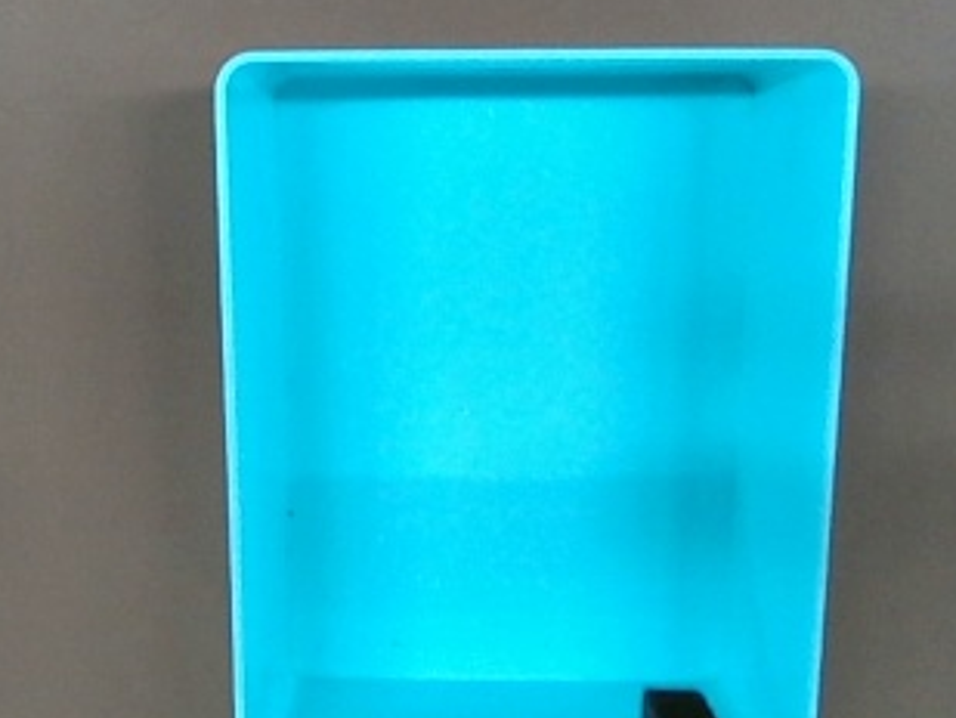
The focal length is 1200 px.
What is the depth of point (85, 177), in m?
0.56
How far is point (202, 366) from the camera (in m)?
0.57
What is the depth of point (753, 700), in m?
0.56
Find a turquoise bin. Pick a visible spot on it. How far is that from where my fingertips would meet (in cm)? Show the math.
Where the fingertips would meet: at (300, 713), depth: about 16.4 cm
Turquoise bin: at (533, 286), depth: about 55.8 cm
Forward = object depth - fingertip depth = 55.8 - 16.4 = 39.4 cm
Right of the fingertips: about 8.3 cm
Down from the fingertips: about -5.6 cm
Straight-line distance = sqrt(forward^2 + right^2 + down^2) = sqrt(39.4^2 + 8.3^2 + (-5.6)^2) = 40.7 cm
